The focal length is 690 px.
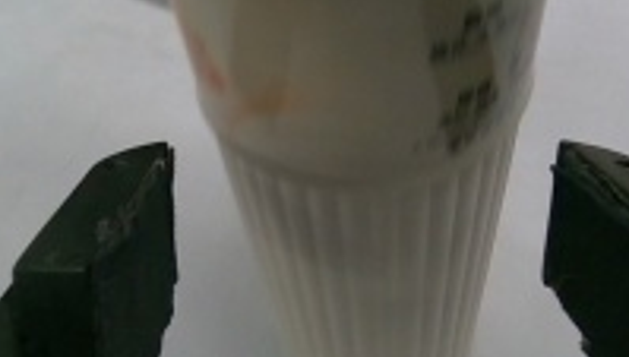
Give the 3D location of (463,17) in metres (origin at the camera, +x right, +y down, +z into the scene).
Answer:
(0.021, -0.023, 0.096)

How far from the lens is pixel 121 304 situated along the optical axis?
7.6 cm

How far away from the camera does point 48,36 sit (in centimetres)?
30.2

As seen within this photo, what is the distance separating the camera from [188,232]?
0.770ft

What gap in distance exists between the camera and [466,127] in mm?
113

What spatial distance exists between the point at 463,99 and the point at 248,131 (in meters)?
0.035

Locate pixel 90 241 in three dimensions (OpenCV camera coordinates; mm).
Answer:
(-24, 7, 74)

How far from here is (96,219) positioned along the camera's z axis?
79 mm

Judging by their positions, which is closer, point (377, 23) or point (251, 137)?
point (377, 23)

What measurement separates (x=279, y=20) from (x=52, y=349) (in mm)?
51

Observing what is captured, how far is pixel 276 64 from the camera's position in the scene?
0.330 feet

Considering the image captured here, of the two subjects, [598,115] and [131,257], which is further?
[598,115]

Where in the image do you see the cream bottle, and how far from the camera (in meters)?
(361, 105), 0.104 meters

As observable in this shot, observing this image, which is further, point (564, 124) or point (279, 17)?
point (564, 124)

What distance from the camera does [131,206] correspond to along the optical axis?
0.082 meters

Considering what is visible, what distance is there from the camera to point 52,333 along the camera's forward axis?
70 mm

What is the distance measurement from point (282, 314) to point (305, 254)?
35 mm

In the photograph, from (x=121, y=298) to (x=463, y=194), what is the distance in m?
0.070
